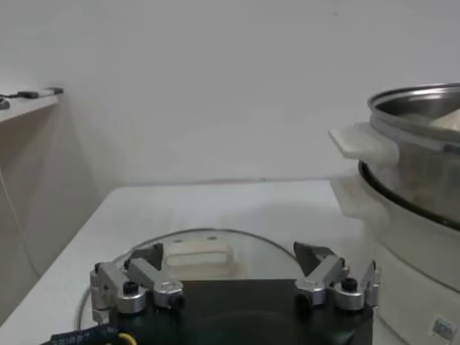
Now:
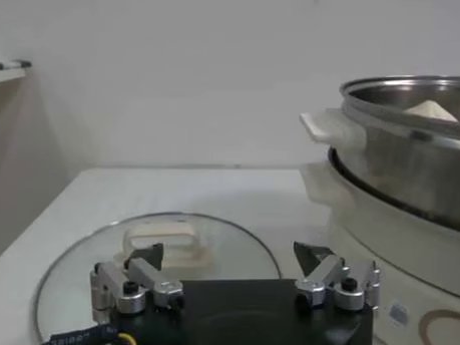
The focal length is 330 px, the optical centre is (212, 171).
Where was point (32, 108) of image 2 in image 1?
[65, 132]
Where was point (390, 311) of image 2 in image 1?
[433, 326]
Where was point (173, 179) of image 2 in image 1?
[202, 194]
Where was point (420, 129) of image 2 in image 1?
[453, 143]
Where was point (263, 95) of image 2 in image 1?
[287, 108]
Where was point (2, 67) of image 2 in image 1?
[37, 96]
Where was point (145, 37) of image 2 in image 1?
[170, 59]
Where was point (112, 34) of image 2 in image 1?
[138, 58]
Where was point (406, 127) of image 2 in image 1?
[438, 141]
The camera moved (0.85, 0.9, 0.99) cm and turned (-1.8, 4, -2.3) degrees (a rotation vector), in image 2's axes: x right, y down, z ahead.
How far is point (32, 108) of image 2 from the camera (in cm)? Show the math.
In image 1: (65, 132)
Lens distortion: small
Without the rotation = (65, 132) rotated by (1.8, -4, 2.3) degrees = (38, 113)
Disparity in x = 38 − 32 = 6 px, too small to triangulate
Estimated depth ≈ 66.9 cm
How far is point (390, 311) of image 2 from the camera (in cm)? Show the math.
In image 1: (433, 326)
Lens distortion: small
Without the rotation = (433, 326) rotated by (1.8, -4, 2.3) degrees = (393, 315)
Disparity in y = 315 − 311 = 4 px, too small to triangulate
Estimated depth ≈ 27.8 cm
